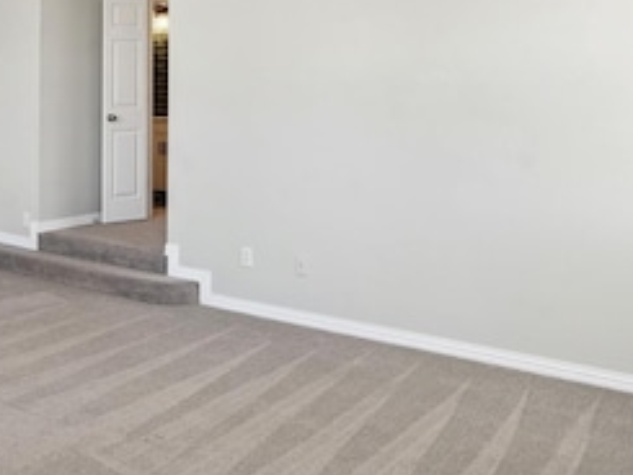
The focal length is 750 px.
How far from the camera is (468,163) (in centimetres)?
443

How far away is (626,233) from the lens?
4157 mm

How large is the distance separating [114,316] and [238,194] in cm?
115

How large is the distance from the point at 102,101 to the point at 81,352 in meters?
3.15

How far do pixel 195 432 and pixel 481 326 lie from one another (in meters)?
1.90

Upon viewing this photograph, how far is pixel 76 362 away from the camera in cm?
396

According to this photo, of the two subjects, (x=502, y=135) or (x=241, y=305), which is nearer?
(x=502, y=135)

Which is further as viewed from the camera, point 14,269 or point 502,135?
point 14,269

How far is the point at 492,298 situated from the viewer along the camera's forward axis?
4489mm

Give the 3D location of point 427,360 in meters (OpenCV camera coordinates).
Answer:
(0.54, 0.63, 4.50)

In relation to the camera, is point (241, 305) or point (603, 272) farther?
point (241, 305)

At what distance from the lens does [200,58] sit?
507 cm

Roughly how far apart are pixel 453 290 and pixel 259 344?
112 centimetres

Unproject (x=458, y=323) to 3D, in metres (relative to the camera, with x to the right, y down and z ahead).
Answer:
(0.72, 0.44, 4.59)

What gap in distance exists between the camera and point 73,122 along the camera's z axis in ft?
21.3

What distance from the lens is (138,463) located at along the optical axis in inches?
116

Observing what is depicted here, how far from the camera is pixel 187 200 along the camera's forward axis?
5.25 m

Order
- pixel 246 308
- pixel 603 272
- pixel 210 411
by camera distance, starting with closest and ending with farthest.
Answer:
pixel 210 411 → pixel 603 272 → pixel 246 308

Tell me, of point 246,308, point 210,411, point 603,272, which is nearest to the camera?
point 210,411

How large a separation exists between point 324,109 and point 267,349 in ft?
4.88

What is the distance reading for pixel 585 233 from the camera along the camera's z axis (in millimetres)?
4240

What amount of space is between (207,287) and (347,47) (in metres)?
1.89

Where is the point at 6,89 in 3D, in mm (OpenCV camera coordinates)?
(-2730, -1292, 6139)
